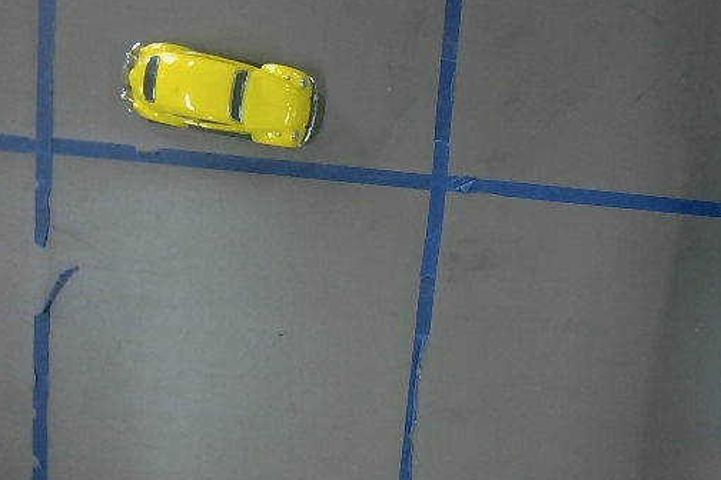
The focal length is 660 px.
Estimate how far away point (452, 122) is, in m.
0.425
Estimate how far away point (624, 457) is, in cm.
47.3
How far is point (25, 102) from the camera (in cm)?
40.7
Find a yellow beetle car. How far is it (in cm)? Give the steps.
Pixel: (178, 86)
Endpoints: (125, 75), (316, 112)
Size in pixels = sqrt((316 - 125)^2 + (112 - 75)^2) = 195 px
Physical size ≈ 11.4 cm
Depth = focal length * physical size / size in pixels = 660 * 11.4 / 195 = 38.6 cm
